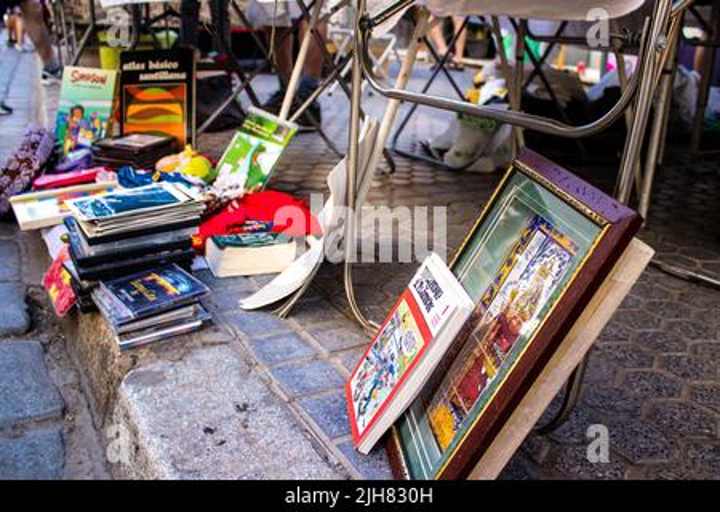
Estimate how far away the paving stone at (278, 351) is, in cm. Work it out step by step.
Edges: (249, 342), (314, 353)
Real size ≈ 17.1 cm
Apparent size = √((314 − 249)² + (353 − 342)²) = 66 px
Focal length ≈ 720 px
Distance = focal length × real size / apparent size = 720 × 17.1 / 66 = 186.5 cm
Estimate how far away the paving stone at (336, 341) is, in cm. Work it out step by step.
Edges: (316, 340), (367, 337)
Real size ≈ 13.8 cm
Apparent size = √((367 − 316)² + (340 − 337)²) = 51 px
Distance = focal length × real size / apparent size = 720 × 13.8 / 51 = 194.8 cm
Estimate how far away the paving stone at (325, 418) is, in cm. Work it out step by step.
Edges: (300, 406), (344, 397)
Real size ≈ 9.6 cm
Apparent size = √((344 − 300)² + (406 − 397)²) = 45 px
Distance = focal length × real size / apparent size = 720 × 9.6 / 45 = 153.6 cm
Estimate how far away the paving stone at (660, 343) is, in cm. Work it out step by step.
Edges: (635, 341), (686, 343)
Real size ≈ 14.2 cm
Apparent size = √((686 − 635)² + (343 − 341)²) = 51 px
Distance = focal length × real size / apparent size = 720 × 14.2 / 51 = 200.5 cm
